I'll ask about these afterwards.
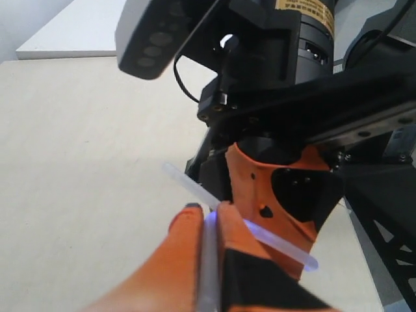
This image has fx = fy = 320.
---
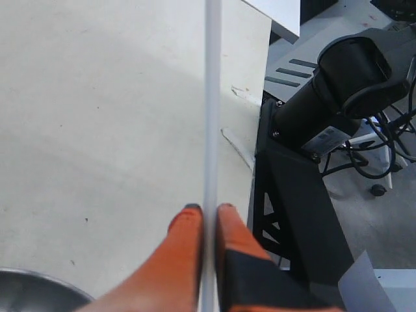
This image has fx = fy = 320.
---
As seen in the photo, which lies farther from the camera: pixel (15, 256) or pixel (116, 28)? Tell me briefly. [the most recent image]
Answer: pixel (116, 28)
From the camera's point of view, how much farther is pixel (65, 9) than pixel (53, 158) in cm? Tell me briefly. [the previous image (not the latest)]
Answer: About 53.3 centimeters further away.
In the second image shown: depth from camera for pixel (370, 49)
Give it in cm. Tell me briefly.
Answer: 36.6 centimeters from the camera.
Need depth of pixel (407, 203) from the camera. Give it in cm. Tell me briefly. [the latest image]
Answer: Approximately 234.4 centimeters.
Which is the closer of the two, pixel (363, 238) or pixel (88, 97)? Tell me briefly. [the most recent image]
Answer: pixel (88, 97)
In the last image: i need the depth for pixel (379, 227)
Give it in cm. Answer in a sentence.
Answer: It's about 202.0 centimeters away.
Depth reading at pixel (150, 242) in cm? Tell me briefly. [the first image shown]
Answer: Around 36.1 centimeters.
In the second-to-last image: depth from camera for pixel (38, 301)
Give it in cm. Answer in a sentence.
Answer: I'd estimate 31.5 centimeters.
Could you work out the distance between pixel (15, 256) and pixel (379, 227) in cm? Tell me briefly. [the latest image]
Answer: approx 220.2 centimeters
